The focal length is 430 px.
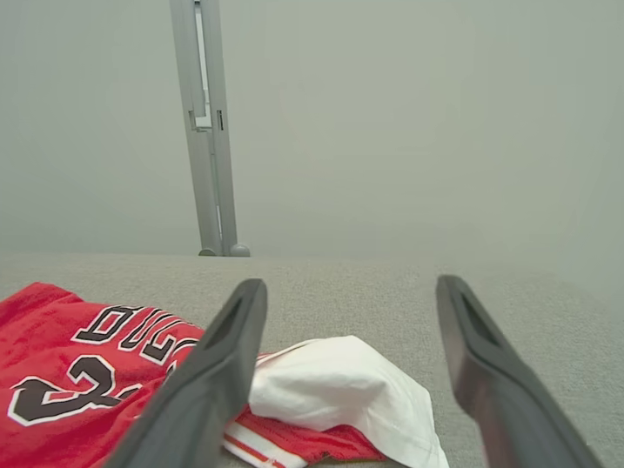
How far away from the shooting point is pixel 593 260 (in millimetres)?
866

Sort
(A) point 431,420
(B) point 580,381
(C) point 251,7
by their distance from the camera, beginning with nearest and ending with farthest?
(A) point 431,420, (B) point 580,381, (C) point 251,7

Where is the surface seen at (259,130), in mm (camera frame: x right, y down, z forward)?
(-94, -189, 801)

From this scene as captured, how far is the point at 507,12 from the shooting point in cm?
71.3

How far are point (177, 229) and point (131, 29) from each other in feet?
1.173

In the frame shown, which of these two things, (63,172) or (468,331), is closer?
(468,331)

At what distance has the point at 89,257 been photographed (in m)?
0.532

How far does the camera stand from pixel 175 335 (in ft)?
0.998

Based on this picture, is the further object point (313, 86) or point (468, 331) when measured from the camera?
point (313, 86)

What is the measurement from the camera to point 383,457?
255 mm

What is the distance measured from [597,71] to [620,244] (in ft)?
1.174

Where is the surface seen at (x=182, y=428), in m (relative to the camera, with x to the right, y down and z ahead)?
(-0.021, 0.031, 0.069)

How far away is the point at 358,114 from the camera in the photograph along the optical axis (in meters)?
0.782

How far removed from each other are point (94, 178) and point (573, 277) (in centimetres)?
98.9

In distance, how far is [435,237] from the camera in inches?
33.93

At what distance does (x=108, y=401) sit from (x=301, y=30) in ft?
2.162

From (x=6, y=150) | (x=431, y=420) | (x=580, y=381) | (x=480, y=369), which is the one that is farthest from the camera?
(x=6, y=150)

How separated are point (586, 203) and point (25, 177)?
42.80 inches

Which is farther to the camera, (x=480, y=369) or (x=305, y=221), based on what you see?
(x=305, y=221)

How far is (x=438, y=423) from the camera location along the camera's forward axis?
27.9 cm

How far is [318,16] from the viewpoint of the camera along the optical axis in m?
0.728

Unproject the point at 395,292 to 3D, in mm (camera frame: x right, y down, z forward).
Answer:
(88, 62, 446)

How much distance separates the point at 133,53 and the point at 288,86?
0.266 metres
